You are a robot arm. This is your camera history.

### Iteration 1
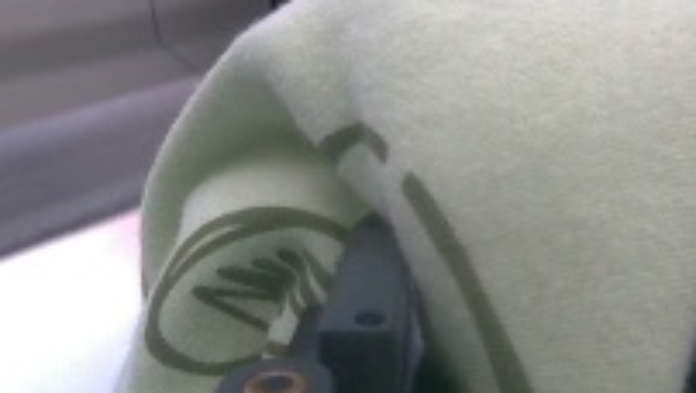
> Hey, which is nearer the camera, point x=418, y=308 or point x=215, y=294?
Point x=418, y=308
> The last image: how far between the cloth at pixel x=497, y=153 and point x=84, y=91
152.5 centimeters

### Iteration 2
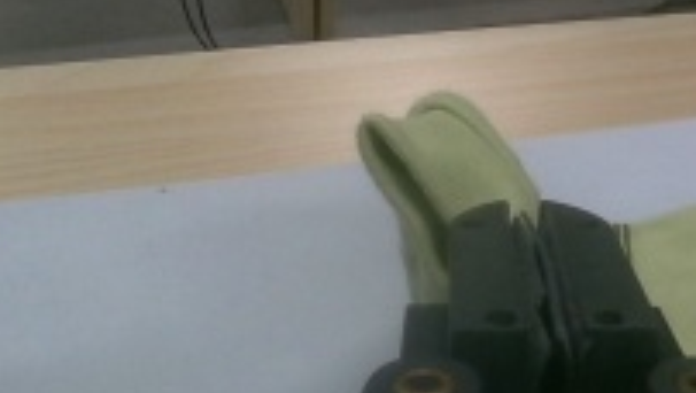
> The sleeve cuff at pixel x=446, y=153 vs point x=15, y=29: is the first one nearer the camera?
Yes

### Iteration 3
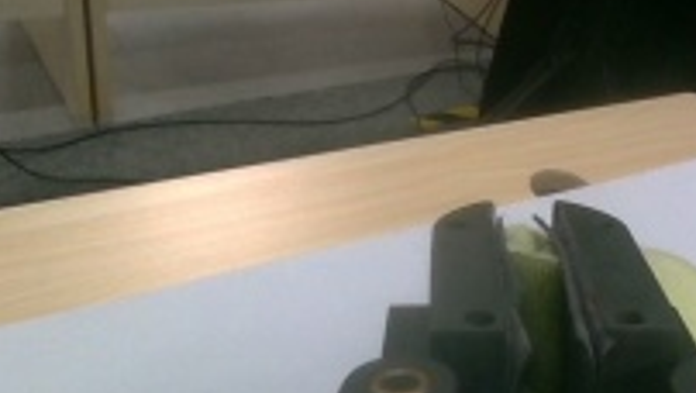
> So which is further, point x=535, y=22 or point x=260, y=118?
Point x=260, y=118
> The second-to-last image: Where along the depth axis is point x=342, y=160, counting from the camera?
26.7 centimeters
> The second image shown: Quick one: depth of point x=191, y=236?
21.0 centimeters
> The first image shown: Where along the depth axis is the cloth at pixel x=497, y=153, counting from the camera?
7.4 centimeters
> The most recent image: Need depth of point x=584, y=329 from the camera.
7.8 centimeters
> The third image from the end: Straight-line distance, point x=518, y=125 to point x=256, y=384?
3.6 centimeters
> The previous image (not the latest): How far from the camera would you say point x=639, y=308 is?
8.0 centimeters
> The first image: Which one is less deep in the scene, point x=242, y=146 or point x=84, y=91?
Point x=242, y=146
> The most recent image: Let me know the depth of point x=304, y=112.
171.6 centimeters
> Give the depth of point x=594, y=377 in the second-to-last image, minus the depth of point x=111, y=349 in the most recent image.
-25.0 centimeters
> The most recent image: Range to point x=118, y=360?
32.3 centimeters
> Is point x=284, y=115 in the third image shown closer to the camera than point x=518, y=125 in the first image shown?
No
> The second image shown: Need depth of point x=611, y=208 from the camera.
22.0 centimeters
